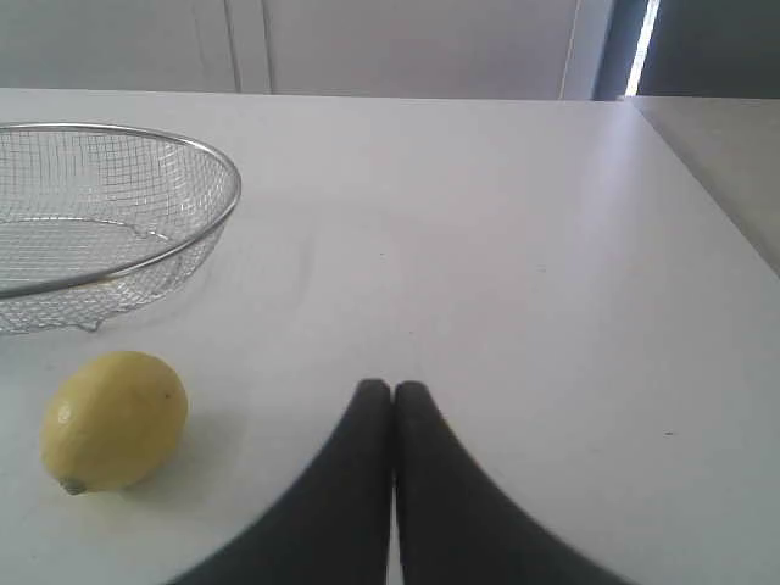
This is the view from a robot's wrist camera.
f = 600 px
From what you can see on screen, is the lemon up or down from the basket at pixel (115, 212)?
down
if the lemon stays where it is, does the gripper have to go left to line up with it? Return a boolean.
true
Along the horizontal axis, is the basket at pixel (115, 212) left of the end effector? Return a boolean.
true
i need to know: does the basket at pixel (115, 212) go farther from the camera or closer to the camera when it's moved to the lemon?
closer
